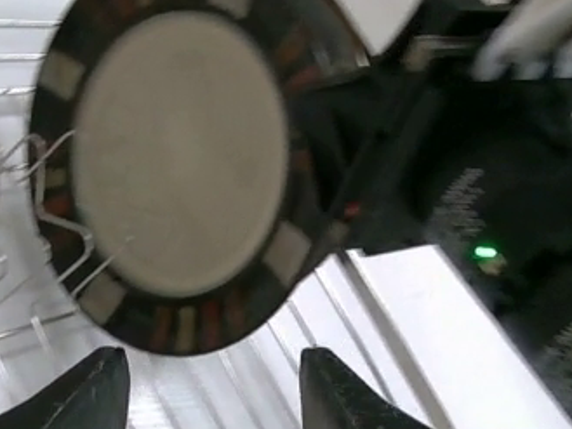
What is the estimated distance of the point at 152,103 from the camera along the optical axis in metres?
0.386

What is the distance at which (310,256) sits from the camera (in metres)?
0.339

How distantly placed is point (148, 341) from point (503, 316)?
0.748ft

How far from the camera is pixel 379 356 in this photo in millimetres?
597

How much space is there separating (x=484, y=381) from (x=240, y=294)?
0.408m

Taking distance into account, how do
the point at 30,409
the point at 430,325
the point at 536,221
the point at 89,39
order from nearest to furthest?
the point at 30,409, the point at 536,221, the point at 89,39, the point at 430,325

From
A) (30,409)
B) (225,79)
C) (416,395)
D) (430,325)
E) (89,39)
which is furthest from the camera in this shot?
(430,325)

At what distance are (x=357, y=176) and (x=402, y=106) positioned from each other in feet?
0.116

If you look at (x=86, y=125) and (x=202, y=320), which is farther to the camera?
(x=86, y=125)

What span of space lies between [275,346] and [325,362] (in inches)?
15.95

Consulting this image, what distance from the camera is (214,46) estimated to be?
14.30 inches

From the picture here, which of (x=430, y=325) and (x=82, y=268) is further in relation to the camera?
(x=430, y=325)

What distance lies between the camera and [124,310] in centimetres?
39.4

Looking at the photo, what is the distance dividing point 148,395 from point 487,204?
288 millimetres

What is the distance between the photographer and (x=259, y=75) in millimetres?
351

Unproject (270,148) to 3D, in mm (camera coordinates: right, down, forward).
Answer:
(-8, -33, 349)

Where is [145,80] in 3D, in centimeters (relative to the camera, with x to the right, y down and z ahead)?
(-7.9, -7.5, 38.6)

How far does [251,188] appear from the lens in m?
0.356

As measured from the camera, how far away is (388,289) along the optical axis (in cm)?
65.8

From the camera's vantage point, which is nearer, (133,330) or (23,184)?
(133,330)

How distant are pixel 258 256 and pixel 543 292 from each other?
0.584 feet

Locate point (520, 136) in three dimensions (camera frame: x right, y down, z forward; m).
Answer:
(0.072, -0.024, 0.219)

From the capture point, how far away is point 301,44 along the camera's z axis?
0.338 metres
